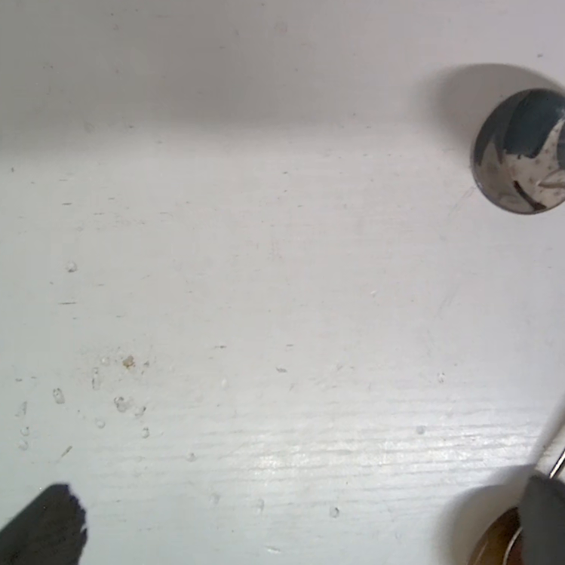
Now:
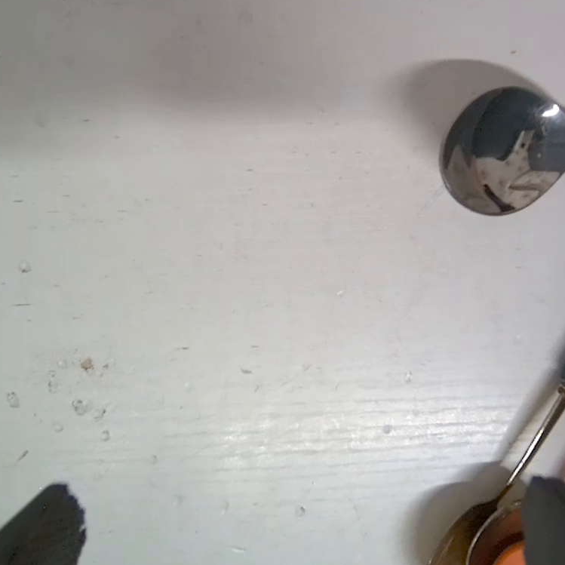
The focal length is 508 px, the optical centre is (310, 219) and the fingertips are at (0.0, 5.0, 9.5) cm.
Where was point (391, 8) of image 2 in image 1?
[420, 16]
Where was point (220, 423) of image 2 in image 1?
[256, 422]
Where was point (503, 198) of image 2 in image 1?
[534, 196]
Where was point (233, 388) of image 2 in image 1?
[268, 386]
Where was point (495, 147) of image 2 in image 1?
[525, 146]
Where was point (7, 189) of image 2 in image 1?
[57, 193]
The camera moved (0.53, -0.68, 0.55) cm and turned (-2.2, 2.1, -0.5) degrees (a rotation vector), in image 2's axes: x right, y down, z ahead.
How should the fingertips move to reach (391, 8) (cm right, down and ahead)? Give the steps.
In image 1: (420, 16)
Lens distortion: small
Without the rotation = (420, 16) rotated by (2.2, -2.1, 0.5) degrees = (404, -4)
Parallax in x = 404 - 391 = 13 px
Pixels from centre = 404 - 310 = 94 px
Depth = (focal length × move right - pixels from centre × move ahead) / parallax = (508 × 0.53 - 94 × 0.55) / 13 = (269.24 - 51.7) / 13 = 217.54 / 13 = 16.7 cm
Right of the camera ≈ 2.7 cm
Down from the camera ≈ -6.5 cm
Offset = (right, down, depth) - fingertips = (2.7, -6.5, 16.7) - (0.0, 5.0, 9.5) = (2.7, -11.5, 7.2) cm
Between the fingers? no
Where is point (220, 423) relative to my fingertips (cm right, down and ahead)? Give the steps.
In image 1: (256, 422)
Lens distortion: small
Without the rotation = (256, 422) rotated by (2.2, -2.1, 0.5) degrees = (236, 400)
Parallax in y = 400 - 423 = -23 px
Pixels from centre = 400 - 219 = 181 px
Depth = (focal length × move down - pixels from centre × move ahead) / parallax = (508 × (-0.68) - 181 × 0.55) / (-23) = (-345.44 - 99.55) / (-23) = -444.99 / (-23) = 19.3 cm
Right of the camera ≈ -3.4 cm
Down from the camera ≈ 7.3 cm
Offset = (right, down, depth) - fingertips = (-3.4, 7.3, 19.3) - (0.0, 5.0, 9.5) = (-3.4, 2.3, 9.8) cm
Between the fingers? no
